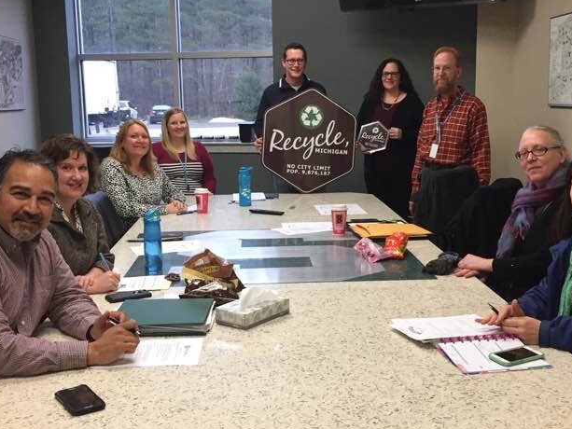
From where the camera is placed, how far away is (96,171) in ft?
8.93

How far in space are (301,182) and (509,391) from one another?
280 cm

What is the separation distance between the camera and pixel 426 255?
2.52m

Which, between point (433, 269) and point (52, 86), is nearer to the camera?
point (433, 269)

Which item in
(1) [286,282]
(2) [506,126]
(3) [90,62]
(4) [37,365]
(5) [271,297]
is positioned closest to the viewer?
(4) [37,365]

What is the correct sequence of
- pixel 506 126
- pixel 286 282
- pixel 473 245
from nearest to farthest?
pixel 286 282 < pixel 473 245 < pixel 506 126

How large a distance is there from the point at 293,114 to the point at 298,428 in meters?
2.91

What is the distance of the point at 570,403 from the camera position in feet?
4.21

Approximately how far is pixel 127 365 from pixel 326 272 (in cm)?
93

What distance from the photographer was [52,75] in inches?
236

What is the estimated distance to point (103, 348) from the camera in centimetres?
151

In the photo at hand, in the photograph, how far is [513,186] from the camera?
290 centimetres

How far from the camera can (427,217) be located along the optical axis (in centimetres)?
353

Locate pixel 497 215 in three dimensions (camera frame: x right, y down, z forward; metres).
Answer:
(0.90, 0.01, 2.86)

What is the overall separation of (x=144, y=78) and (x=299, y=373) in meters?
5.20

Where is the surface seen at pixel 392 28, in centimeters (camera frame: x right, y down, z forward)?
(89, -155, 562)

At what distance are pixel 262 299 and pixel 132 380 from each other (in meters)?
0.49

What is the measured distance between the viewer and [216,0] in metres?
6.04

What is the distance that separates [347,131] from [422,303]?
2167mm

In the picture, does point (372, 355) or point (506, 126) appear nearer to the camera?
point (372, 355)

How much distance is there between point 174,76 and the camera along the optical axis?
6.19 metres

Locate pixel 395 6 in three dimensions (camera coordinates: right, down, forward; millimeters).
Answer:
(819, -1555, 5066)
